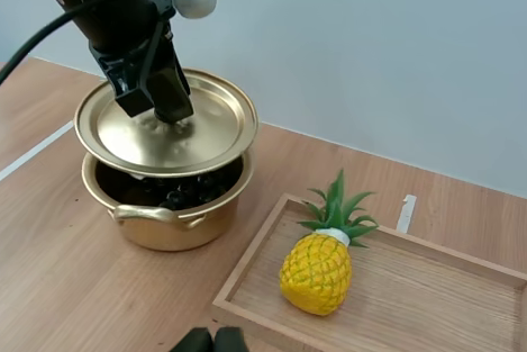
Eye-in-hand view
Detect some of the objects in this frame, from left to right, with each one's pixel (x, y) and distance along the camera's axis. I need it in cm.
1. gold metal pot: [150, 227]; 39.5 cm
2. yellow toy pineapple: [315, 276]; 34.7 cm

